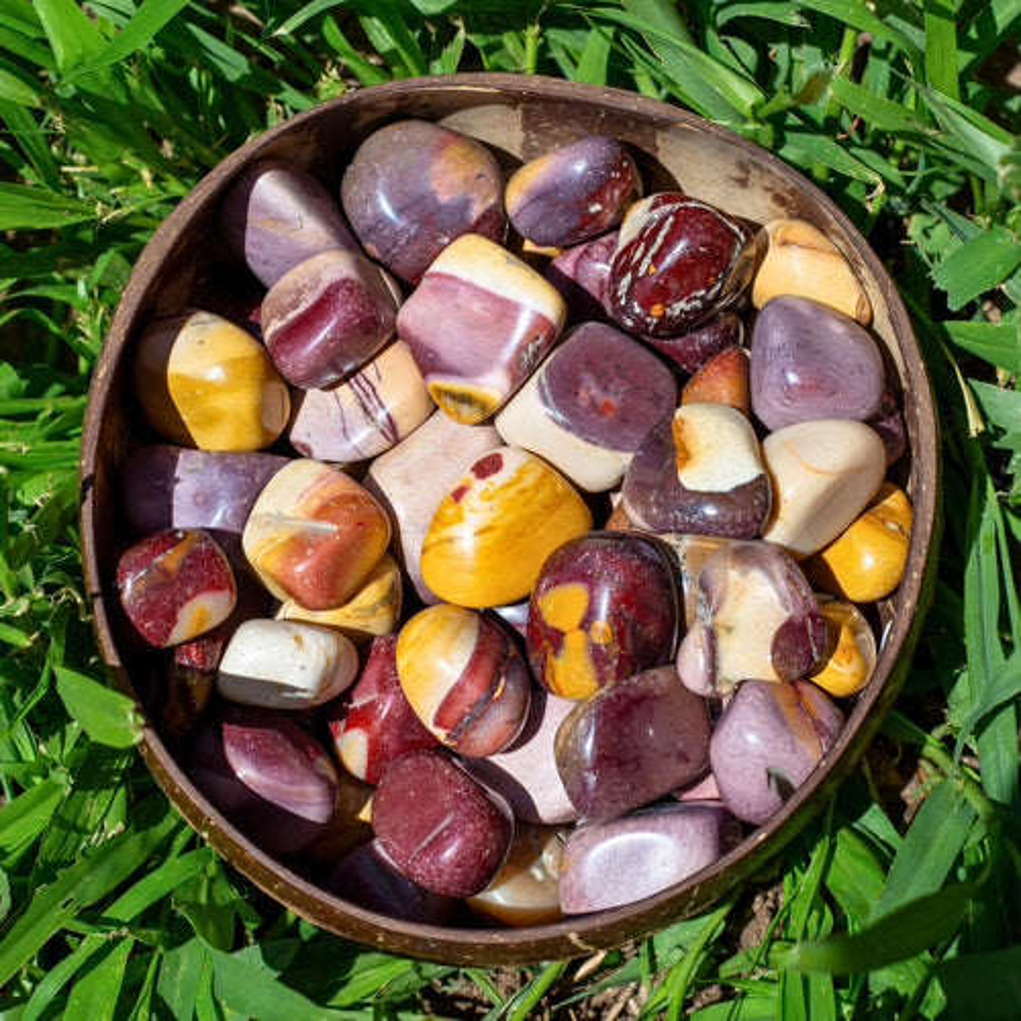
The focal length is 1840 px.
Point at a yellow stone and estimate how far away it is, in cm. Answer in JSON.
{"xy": [499, 529], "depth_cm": 27.3}
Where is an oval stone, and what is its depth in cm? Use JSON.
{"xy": [642, 854], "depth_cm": 26.5}
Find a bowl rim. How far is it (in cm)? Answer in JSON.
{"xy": [576, 926], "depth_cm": 25.1}
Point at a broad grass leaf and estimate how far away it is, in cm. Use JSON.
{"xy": [889, 936], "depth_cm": 23.9}
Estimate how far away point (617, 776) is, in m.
0.266
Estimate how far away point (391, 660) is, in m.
0.281
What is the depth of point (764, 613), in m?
0.262
